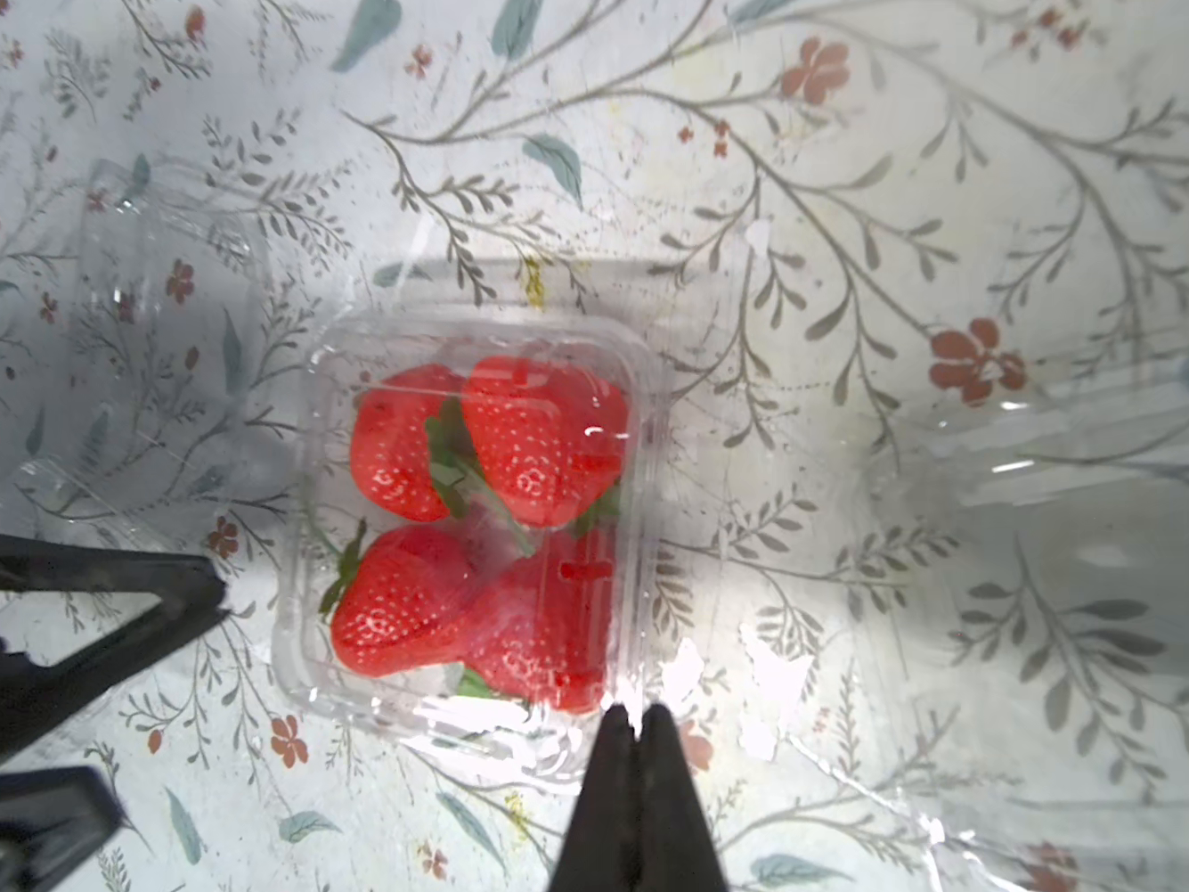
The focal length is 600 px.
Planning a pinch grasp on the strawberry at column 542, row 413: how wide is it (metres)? Just about 0.037 m.
